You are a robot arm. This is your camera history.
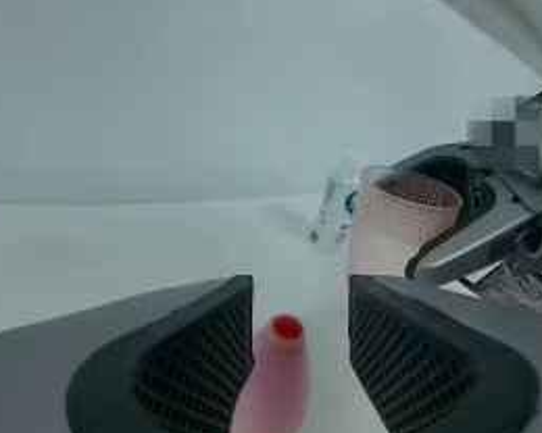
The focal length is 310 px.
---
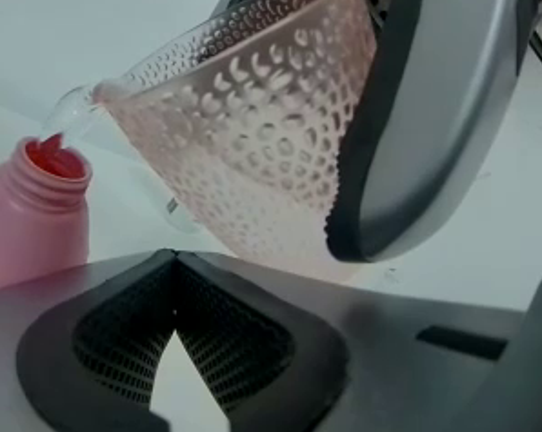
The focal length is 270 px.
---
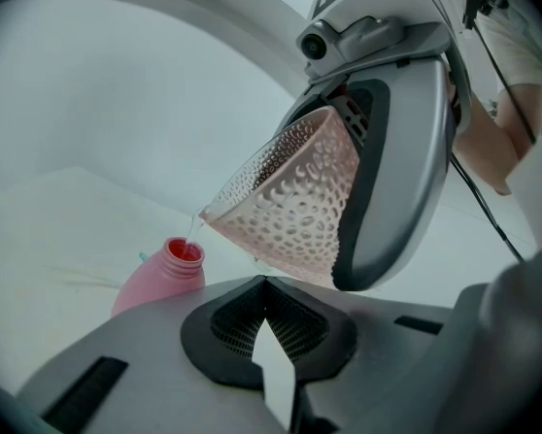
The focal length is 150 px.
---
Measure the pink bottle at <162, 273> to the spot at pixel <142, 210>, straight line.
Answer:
34.3 cm
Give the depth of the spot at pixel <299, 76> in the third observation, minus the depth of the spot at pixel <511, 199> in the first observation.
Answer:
24.9 cm
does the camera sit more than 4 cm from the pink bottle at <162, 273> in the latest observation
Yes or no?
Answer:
Yes
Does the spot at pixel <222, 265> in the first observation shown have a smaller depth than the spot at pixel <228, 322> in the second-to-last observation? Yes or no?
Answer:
No
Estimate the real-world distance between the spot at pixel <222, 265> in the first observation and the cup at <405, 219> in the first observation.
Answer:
33.9 cm
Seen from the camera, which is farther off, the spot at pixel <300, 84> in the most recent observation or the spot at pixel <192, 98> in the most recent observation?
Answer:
The spot at pixel <300, 84> in the most recent observation
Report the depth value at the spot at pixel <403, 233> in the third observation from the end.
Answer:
20.3 cm
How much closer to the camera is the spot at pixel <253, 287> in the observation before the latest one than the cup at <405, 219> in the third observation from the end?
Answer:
10.8 cm
